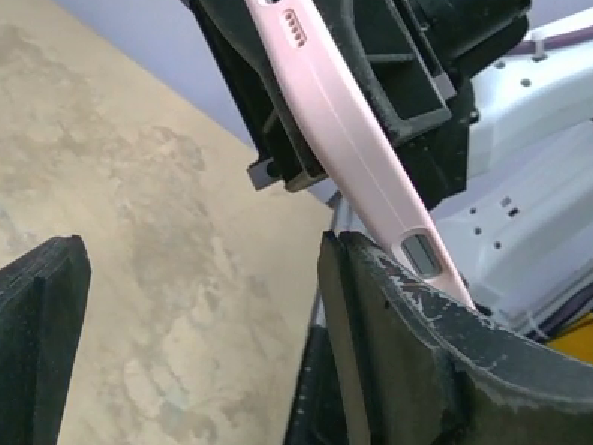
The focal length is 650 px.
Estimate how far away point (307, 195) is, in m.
0.793
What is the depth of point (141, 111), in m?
0.710
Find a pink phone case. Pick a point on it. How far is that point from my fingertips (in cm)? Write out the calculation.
Where the fingertips would meet: pixel (207, 248), depth ≈ 14.8 cm
Pink phone case: pixel (327, 102), depth ≈ 10.6 cm
Forward = object depth − fingertip depth = 10.6 − 14.8 = -4.2 cm
Right of the fingertips ≈ 2.2 cm
Down from the fingertips ≈ -3.1 cm
Straight-line distance = √(forward² + right² + down²) = √((-4.2)² + 2.2² + (-3.1)²) = 5.7 cm
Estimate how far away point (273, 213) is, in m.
0.713
